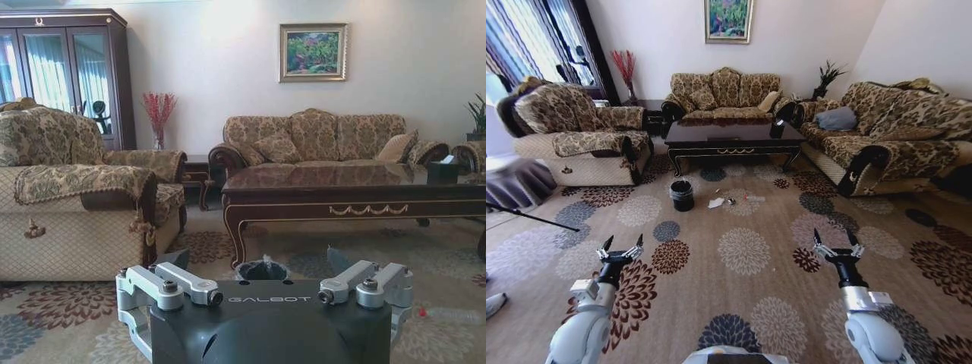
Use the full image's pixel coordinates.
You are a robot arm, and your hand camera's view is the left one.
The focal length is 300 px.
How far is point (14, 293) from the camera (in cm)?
156.9
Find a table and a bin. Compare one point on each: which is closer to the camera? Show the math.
Table: at (348, 189), depth: about 166.7 cm
Bin: at (263, 271), depth: about 132.0 cm
Comparison: 132.0 < 166.7
Answer: bin
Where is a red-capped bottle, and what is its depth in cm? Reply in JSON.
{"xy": [441, 311], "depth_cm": 131.2}
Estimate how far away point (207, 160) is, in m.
3.009
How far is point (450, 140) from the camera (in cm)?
362.3
